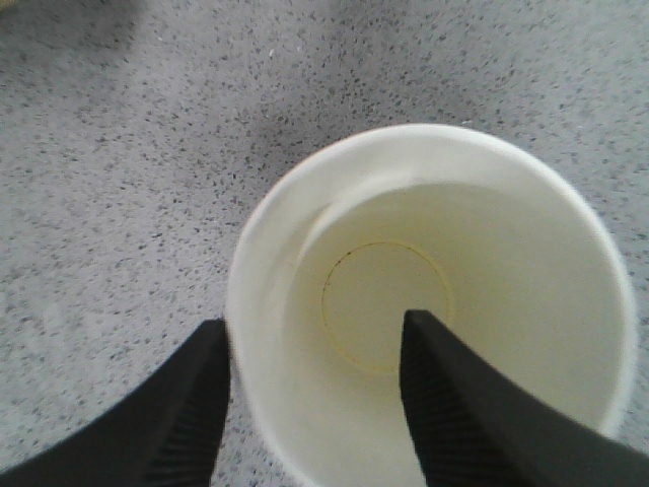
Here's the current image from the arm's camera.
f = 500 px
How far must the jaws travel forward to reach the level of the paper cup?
61 millimetres
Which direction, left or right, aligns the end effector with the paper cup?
right
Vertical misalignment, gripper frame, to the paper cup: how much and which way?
up by 9 millimetres
